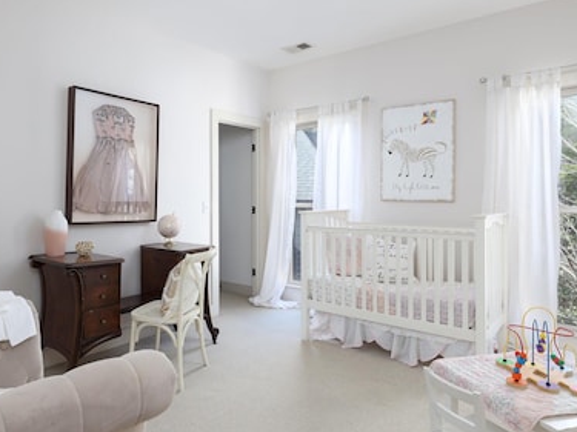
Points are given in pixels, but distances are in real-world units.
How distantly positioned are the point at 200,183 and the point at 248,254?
1398 millimetres

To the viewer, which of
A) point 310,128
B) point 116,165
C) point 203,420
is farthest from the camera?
point 310,128

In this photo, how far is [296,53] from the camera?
431 centimetres

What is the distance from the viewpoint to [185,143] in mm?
3919

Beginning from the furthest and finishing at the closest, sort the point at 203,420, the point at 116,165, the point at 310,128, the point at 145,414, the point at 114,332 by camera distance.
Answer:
the point at 310,128
the point at 116,165
the point at 114,332
the point at 203,420
the point at 145,414

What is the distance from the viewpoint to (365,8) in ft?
10.9

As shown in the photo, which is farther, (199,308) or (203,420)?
(199,308)

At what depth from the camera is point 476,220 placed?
286 centimetres

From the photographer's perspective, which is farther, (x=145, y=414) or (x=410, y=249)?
(x=410, y=249)

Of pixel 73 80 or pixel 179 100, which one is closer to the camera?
pixel 73 80

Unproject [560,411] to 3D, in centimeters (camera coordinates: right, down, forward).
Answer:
(92, 67, 163)

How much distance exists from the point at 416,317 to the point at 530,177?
1.32 meters

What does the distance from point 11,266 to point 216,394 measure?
1.56 metres

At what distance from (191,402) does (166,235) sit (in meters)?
1.43

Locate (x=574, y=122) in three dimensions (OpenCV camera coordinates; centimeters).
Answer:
(206, -69, 338)

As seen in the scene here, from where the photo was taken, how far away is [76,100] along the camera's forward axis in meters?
2.99

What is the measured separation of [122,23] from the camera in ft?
10.9

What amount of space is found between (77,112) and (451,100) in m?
2.97

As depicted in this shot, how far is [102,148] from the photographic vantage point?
10.4 ft

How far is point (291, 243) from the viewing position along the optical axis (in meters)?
4.75

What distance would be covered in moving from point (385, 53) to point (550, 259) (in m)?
2.19

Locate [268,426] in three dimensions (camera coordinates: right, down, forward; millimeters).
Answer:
(-113, 1068, 2271)

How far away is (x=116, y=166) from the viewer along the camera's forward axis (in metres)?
3.29
